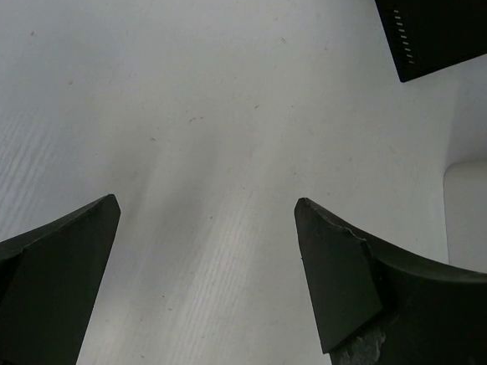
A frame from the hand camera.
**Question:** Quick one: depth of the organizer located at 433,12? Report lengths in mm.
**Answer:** Around 279 millimetres.

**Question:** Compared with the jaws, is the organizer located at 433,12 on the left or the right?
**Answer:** Right.

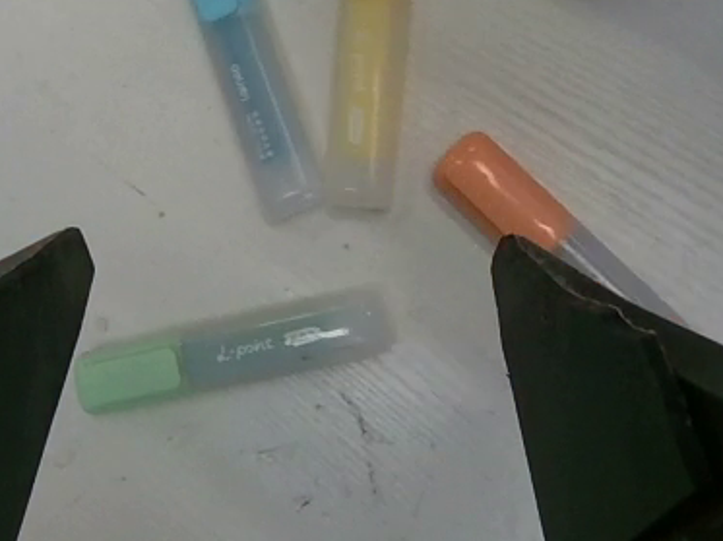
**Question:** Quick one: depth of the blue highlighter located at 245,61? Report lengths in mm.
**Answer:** Around 268 millimetres.

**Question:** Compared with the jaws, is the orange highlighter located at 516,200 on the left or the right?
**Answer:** Right.

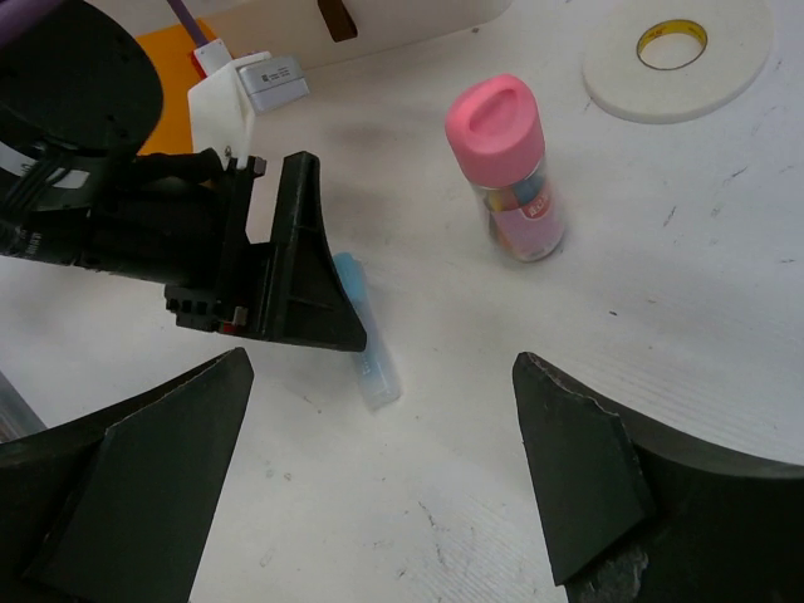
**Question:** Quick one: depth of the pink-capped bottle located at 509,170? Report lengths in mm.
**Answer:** Around 225 millimetres.

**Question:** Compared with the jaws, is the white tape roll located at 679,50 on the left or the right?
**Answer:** Right.

